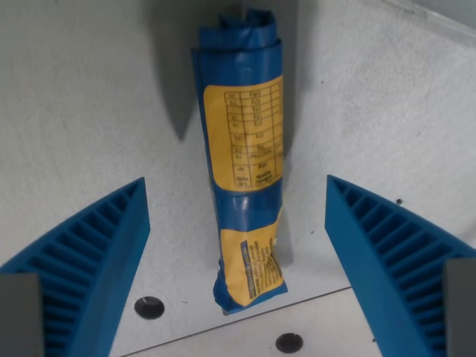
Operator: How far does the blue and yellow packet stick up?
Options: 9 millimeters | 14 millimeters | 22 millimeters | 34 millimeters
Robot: 34 millimeters
